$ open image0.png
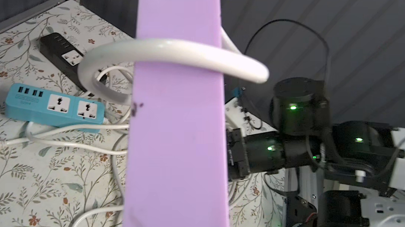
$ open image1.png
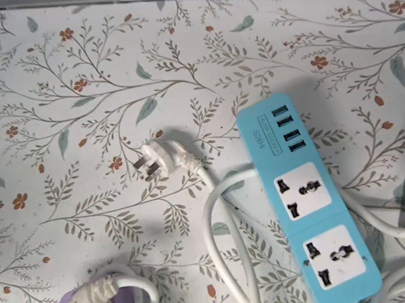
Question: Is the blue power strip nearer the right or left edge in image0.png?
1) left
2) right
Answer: 1

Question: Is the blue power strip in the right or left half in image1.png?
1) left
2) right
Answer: 2

